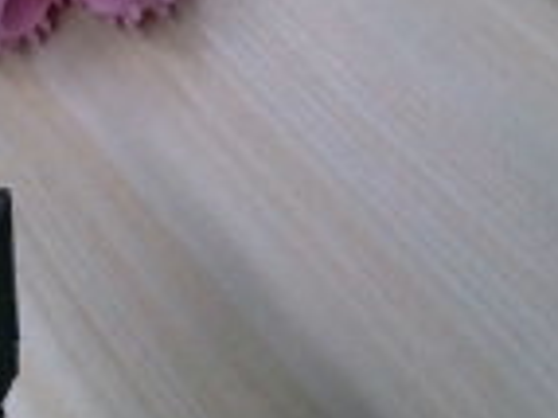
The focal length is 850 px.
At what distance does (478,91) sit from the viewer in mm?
171

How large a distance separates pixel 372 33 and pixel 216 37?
3.3 centimetres

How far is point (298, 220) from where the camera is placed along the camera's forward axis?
0.537 ft

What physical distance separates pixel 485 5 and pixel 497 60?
0.043 ft

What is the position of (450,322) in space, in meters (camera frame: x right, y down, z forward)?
(0.031, 0.020, 0.156)

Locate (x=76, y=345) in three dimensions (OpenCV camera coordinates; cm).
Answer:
(-3.8, 2.5, 15.7)

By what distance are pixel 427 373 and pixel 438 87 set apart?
57 mm

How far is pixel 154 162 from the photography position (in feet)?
0.557

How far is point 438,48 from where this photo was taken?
0.573 ft

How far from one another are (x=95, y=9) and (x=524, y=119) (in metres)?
0.090

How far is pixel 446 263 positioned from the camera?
0.160 m

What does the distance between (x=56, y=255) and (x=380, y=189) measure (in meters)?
0.064

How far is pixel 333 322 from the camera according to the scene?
0.515ft

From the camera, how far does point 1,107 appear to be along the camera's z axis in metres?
0.176

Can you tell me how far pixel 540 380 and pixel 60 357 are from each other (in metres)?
0.086

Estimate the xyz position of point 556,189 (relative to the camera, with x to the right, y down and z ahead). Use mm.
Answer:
(52, -4, 163)

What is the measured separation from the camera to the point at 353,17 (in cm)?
17.9

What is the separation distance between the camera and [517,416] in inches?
5.90
